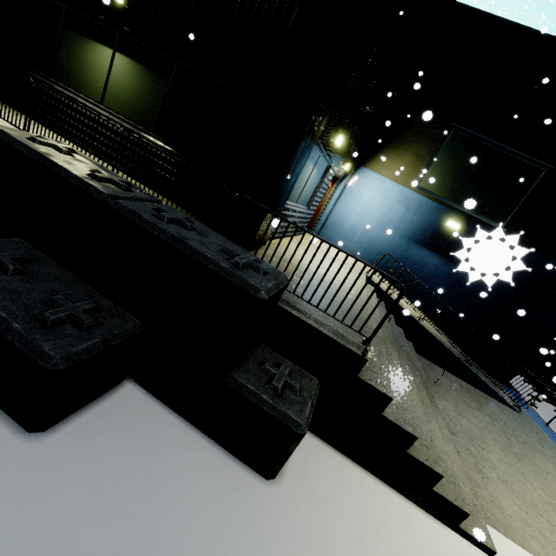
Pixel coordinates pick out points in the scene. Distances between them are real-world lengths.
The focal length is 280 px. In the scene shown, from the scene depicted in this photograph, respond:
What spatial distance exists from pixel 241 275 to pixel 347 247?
36.0ft

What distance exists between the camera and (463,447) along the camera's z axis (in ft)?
18.3

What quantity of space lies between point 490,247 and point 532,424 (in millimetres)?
11561

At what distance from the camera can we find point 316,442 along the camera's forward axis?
3.73m

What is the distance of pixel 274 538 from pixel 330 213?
11937mm

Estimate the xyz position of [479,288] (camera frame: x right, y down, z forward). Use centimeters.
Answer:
(848, 46, 1167)

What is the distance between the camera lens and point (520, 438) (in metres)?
7.29

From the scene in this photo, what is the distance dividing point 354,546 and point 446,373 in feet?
25.7

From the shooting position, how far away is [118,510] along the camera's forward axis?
218 centimetres

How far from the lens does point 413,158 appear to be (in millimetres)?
11539

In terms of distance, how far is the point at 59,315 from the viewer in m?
2.47

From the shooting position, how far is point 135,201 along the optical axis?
131 inches

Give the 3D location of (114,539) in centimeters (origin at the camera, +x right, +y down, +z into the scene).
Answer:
(-119, 190, 202)

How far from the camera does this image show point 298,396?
10.2 ft

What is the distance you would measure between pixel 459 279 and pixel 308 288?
999 centimetres

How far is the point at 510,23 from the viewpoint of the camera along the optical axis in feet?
30.1

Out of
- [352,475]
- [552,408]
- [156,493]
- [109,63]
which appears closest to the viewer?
[156,493]

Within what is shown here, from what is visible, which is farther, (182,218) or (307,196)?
(307,196)

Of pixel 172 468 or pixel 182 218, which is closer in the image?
pixel 172 468

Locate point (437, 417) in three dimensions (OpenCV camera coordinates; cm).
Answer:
(325, 284, 567)

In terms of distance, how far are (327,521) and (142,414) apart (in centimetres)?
222

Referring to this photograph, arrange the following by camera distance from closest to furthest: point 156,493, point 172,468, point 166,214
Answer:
1. point 156,493
2. point 172,468
3. point 166,214

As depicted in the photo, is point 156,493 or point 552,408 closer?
point 156,493
